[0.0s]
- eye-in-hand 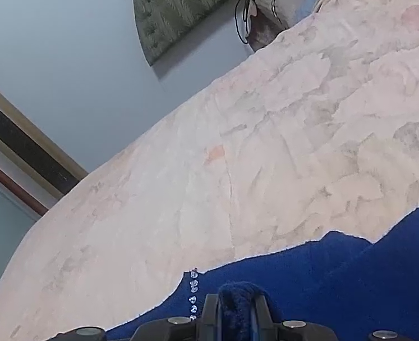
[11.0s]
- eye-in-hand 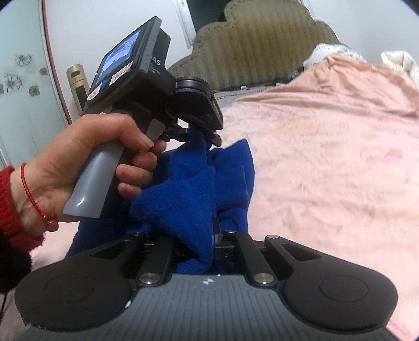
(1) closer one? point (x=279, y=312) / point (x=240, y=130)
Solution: Point (x=279, y=312), it seems.
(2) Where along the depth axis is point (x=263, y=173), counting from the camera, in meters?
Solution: It's about 0.249 m away.
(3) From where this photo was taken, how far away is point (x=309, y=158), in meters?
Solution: 0.246 m or so.
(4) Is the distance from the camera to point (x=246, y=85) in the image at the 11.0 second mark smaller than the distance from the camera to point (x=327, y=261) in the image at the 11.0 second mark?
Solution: No
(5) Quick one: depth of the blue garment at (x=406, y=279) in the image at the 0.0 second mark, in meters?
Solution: It's 0.150 m away.
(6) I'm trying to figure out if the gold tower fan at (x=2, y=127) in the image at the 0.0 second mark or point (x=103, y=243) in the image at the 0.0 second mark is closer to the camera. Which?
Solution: Pretty sure it's point (x=103, y=243) in the image at the 0.0 second mark.
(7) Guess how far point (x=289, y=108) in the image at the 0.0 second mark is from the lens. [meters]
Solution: 0.374 m, roughly.
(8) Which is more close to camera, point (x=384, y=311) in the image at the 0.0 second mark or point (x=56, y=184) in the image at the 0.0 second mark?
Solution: Pretty sure it's point (x=384, y=311) in the image at the 0.0 second mark.
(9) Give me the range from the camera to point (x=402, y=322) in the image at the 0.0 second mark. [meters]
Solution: I'd estimate 0.142 m.
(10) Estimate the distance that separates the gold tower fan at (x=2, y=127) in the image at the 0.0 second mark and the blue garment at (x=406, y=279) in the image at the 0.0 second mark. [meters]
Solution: Close to 1.278 m.
